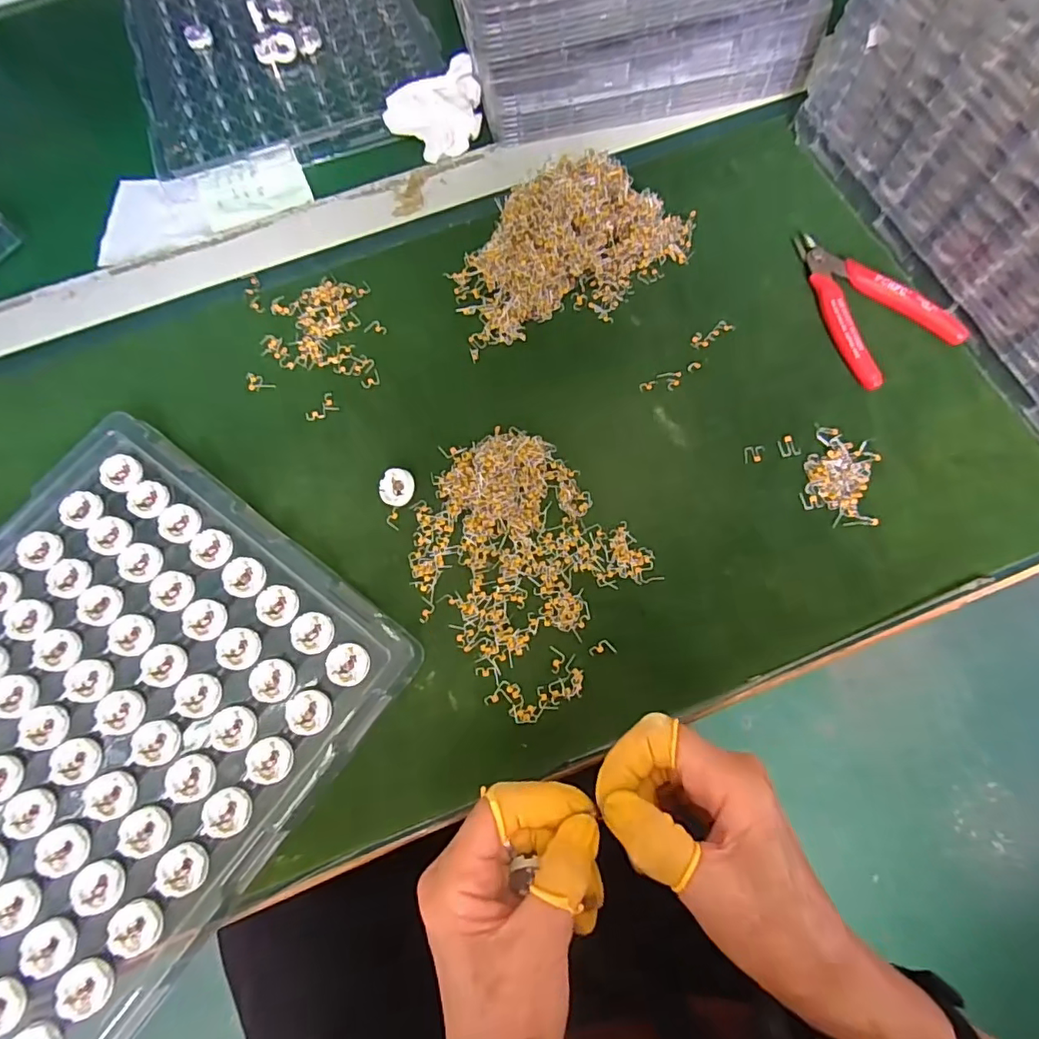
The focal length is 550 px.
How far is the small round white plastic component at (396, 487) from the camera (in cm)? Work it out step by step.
Edge pixels: (396, 467), (396, 508)
Actual size across the view ≈ 2.6 cm
Size in the image = 508 - 467 = 41 px
Depth = focal length * actual size / size in the image = 550 * 2.6 / 41 = 34.9 cm
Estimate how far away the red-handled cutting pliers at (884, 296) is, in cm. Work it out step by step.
Edge pixels: (799, 233), (880, 388)
Actual size across the view ≈ 12.0 cm
Size in the image = sqrt((880 - 799)^2 + (388 - 233)^2) = 175 px
Depth = focal length * actual size / size in the image = 550 * 12.0 / 175 = 37.7 cm
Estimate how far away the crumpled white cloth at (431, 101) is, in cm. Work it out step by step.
Edge pixels: (390, 132), (478, 81)
Actual size across the view ≈ 8.0 cm
Size in the image = sqrt((478 - 390)^2 + (132 - 81)^2) = 102 px
Depth = focal length * actual size / size in the image = 550 * 8.0 / 102 = 43.1 cm
